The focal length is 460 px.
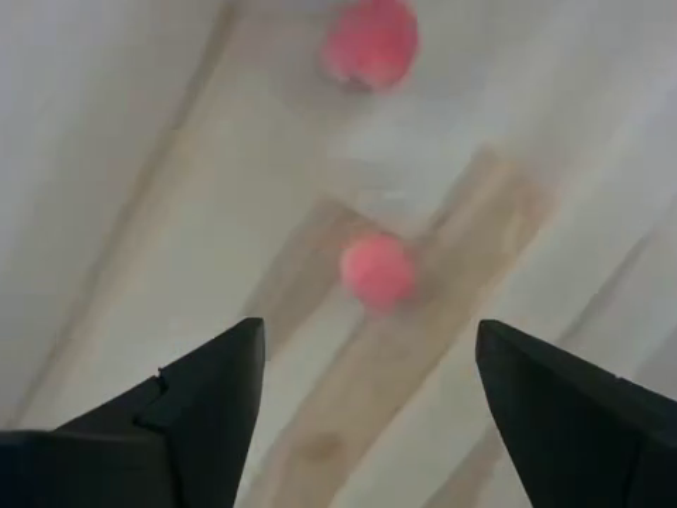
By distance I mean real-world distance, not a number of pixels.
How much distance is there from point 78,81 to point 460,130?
143mm

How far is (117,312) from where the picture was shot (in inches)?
7.16

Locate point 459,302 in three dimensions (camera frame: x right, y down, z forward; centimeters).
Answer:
(5.4, 2.2, 20.6)

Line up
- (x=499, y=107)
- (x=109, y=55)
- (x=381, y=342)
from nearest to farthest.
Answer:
(x=109, y=55) < (x=499, y=107) < (x=381, y=342)

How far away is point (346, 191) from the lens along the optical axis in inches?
7.24

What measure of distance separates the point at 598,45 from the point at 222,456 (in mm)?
202

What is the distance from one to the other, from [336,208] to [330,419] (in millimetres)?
100

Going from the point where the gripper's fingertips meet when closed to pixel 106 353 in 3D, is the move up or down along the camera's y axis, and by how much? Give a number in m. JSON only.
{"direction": "down", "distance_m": 0.021}

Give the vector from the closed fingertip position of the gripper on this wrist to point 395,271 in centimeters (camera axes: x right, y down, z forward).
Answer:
(1.6, -1.3, 8.7)

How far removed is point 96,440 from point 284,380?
0.165 metres

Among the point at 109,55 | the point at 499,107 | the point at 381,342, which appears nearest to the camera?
the point at 109,55

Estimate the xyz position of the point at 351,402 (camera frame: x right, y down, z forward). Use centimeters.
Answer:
(0.6, 6.9, 21.2)

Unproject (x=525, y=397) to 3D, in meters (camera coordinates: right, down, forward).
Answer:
(0.035, 0.027, 0.086)

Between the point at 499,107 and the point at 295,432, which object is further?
the point at 295,432

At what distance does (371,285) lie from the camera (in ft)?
0.645

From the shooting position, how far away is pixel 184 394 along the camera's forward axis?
0.067m

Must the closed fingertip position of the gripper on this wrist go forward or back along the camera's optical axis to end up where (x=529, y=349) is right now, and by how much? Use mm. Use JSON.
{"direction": "back", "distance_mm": 22}

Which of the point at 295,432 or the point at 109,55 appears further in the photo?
the point at 295,432

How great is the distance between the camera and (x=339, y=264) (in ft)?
0.629

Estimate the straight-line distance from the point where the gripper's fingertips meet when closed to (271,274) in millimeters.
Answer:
87

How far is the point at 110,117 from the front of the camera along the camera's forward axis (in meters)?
0.162

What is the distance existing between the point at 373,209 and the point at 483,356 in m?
0.095

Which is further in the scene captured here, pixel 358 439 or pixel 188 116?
pixel 358 439

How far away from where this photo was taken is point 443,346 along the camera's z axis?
0.212 metres

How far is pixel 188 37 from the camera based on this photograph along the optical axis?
159 millimetres

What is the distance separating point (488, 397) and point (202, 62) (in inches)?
5.62

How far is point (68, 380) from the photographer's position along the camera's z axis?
18.6cm
